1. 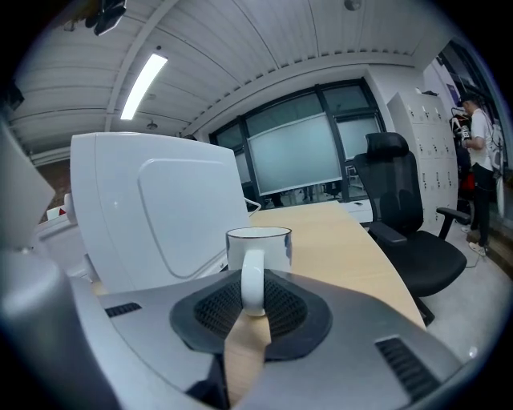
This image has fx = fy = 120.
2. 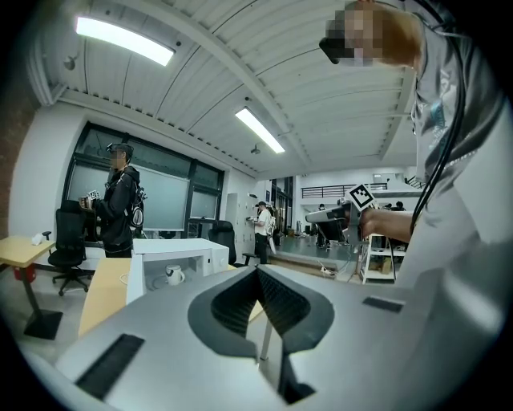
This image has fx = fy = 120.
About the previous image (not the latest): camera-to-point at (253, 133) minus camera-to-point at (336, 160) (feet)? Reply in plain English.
I'd say 2.0 ft.
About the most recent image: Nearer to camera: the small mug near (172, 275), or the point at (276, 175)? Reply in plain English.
The small mug near (172, 275), by the look of it.
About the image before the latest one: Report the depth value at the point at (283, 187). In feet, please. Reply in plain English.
Somewhere near 7.8 ft.
